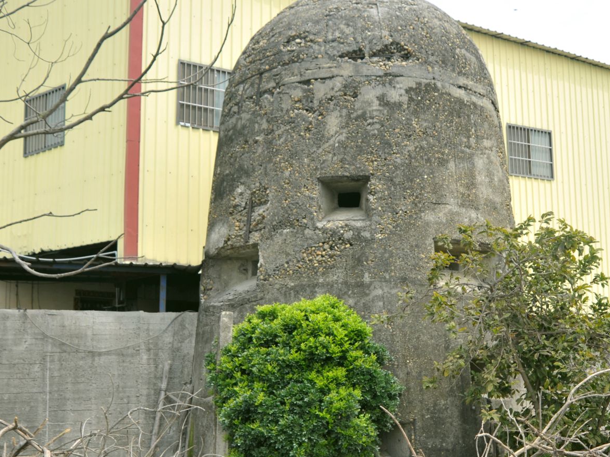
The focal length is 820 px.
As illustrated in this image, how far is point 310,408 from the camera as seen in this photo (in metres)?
7.61

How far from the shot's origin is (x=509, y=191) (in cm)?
981

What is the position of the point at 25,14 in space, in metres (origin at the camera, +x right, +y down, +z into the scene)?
(-4.28, -3.28, 13.04)

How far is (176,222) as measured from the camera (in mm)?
11184

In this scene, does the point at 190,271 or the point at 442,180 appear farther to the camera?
the point at 190,271

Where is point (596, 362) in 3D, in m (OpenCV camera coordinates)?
(2.95, 1.36, 8.06)

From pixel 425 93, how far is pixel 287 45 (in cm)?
169

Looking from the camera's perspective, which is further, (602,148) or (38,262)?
(602,148)

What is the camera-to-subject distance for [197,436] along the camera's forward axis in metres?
9.22

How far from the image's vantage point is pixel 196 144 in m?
11.5

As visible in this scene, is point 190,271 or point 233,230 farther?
point 190,271

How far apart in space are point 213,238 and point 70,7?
16.1 ft

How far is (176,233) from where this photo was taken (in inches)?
439

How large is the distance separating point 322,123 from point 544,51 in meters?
7.71

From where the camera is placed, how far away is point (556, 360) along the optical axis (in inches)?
317

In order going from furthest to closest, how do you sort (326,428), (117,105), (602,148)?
(602,148)
(117,105)
(326,428)

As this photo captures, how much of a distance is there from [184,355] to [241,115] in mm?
2950

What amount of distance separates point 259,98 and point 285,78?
40 centimetres

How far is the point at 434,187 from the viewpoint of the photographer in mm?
8869

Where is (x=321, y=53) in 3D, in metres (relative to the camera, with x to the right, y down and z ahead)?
(0.20, -1.96, 9.25)

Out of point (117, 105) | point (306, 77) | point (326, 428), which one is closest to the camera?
point (326, 428)

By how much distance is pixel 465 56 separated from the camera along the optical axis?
9.66 metres

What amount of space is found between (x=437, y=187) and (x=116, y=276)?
4.87 metres
